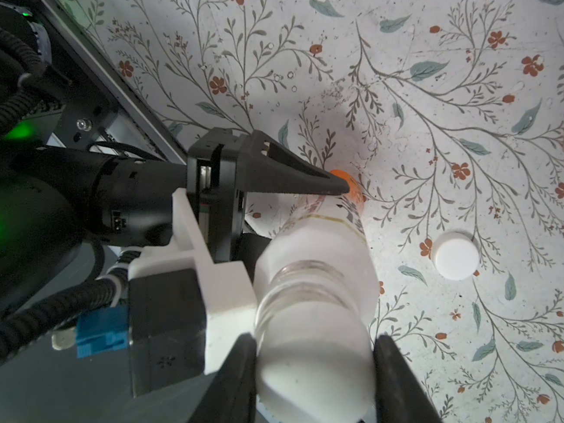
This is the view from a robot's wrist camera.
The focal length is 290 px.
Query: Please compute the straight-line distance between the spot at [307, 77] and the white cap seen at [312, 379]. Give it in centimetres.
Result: My estimate is 23 centimetres.
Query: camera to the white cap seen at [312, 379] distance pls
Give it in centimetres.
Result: I'd say 9 centimetres.
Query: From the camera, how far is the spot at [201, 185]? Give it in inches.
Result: Roughly 7 inches from the viewpoint.
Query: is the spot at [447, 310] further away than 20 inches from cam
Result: No
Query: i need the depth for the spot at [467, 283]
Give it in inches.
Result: It's roughly 10 inches from the lens.
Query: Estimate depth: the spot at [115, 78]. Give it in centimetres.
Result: About 30 centimetres from the camera.
